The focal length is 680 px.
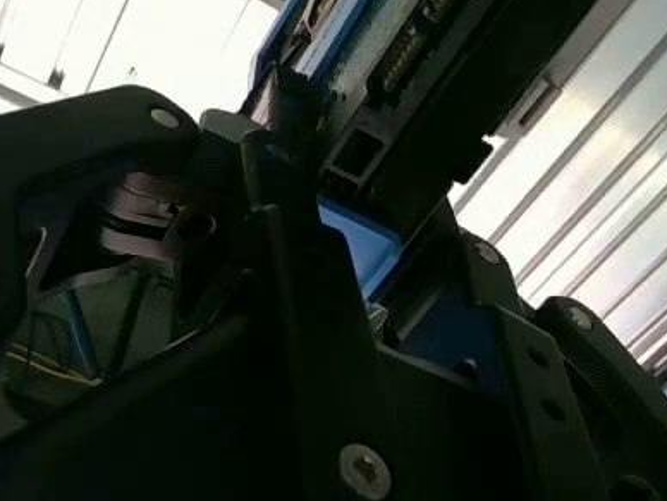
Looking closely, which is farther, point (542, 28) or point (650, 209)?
point (650, 209)

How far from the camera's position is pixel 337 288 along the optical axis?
0.309 ft

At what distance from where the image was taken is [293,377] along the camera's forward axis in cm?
7.8

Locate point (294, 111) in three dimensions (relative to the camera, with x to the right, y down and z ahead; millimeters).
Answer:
(-8, -29, 142)

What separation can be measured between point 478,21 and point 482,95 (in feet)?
0.043

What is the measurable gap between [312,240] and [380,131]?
3.4 cm

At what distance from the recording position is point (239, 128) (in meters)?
0.129

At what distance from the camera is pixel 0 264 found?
7.4 cm

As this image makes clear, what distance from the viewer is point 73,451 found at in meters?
0.066

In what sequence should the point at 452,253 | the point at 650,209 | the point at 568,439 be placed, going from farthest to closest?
the point at 650,209
the point at 452,253
the point at 568,439

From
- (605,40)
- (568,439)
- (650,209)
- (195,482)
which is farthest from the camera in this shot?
(650,209)

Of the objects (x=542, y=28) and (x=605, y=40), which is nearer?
(x=542, y=28)

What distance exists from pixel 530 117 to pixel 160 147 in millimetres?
345

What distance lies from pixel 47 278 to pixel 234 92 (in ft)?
1.123

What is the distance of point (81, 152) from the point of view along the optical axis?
9.5cm

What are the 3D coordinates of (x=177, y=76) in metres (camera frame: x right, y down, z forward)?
(-0.099, -0.110, 0.420)

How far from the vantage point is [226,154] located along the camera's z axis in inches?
4.70

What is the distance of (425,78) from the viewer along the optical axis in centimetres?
12.0

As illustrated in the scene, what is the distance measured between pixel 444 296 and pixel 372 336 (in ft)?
0.136

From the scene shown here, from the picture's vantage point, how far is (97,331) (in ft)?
5.179

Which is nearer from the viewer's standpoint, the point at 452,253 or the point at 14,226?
the point at 14,226

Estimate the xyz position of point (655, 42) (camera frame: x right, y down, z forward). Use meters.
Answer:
(0.199, -0.129, 0.418)

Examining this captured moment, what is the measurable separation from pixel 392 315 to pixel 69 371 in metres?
1.681
